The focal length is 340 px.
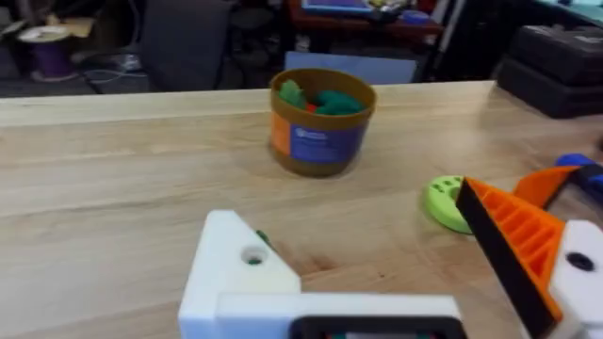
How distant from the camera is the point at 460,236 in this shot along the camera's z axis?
397 millimetres

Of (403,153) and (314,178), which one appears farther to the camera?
(403,153)

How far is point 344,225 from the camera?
0.39 meters

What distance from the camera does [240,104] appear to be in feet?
1.93

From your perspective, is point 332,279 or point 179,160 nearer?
point 332,279

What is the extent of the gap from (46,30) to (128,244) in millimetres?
2883

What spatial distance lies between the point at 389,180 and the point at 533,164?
250 mm

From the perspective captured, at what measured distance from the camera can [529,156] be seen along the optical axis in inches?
21.54

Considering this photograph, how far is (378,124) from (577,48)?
392mm

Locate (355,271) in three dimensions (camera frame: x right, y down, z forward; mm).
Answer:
(57, 99, 345)

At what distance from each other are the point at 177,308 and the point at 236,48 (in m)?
3.18

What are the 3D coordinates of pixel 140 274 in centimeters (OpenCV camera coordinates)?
(-14.7, 9.5, 32.0)

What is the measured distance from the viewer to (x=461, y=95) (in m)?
0.71

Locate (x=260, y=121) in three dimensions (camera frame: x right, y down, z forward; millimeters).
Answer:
(-61, -82, 550)

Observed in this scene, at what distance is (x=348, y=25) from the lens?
1.44 m

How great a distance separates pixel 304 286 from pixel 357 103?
0.26m

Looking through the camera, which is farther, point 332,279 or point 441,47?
point 441,47

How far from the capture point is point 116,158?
0.45m

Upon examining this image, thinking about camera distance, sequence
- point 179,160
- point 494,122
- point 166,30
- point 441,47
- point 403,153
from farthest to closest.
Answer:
point 441,47 > point 166,30 > point 494,122 > point 403,153 > point 179,160

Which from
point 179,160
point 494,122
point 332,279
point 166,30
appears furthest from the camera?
point 166,30

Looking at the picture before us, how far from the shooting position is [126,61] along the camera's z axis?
2.74m

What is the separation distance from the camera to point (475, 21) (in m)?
2.25

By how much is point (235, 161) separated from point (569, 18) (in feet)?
6.78
